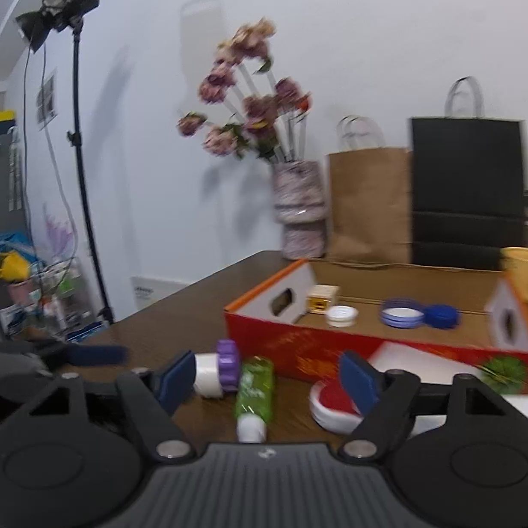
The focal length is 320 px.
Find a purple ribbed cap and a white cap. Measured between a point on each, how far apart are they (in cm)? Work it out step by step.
Purple ribbed cap: pixel (228, 353), depth ≈ 31.0 cm
White cap: pixel (251, 428), depth ≈ 23.7 cm
Difference in the image plane ≈ 5.4 cm
Depth difference = 31.0 − 23.7 = 7.3 cm
Distance = √(difference in the image plane² + depth difference²) = √(5.4² + 7.3²) = 9.1 cm
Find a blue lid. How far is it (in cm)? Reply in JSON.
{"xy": [442, 316], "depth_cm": 38.9}
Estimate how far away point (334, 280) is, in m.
0.517
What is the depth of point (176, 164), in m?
1.046
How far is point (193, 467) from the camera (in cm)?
4.9
